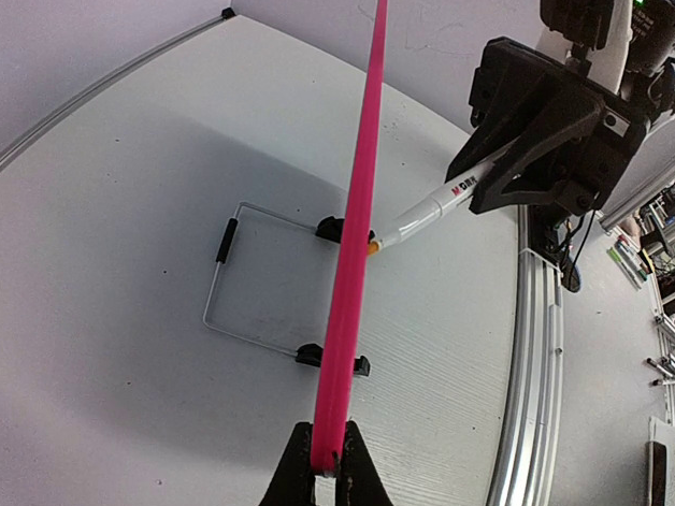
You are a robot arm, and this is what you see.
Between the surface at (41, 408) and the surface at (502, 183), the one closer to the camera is the surface at (502, 183).
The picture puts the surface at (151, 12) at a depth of 49.2 cm.
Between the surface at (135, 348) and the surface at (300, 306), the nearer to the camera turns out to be the surface at (135, 348).
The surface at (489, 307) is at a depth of 48.4 cm.
